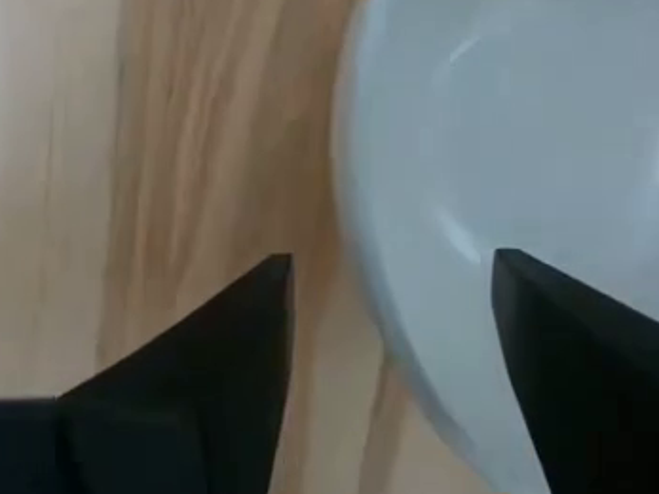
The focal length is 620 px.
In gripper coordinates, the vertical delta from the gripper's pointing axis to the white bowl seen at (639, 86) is 0.020 metres up.
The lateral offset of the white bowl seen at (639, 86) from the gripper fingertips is 0.074 metres to the right.
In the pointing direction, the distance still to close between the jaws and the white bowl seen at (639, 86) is 0.071 metres.
